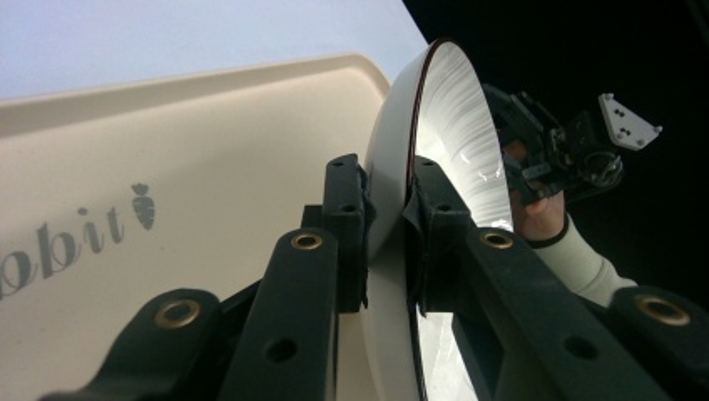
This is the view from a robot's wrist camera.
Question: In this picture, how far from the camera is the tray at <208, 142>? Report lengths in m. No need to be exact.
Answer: 0.18 m

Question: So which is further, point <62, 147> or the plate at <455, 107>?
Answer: The plate at <455, 107>

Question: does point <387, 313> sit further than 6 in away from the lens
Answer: No

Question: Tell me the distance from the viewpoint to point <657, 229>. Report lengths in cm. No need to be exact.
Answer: 102 cm

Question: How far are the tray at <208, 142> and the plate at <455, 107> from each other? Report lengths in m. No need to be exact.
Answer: 0.13 m

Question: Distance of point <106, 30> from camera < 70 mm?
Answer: No

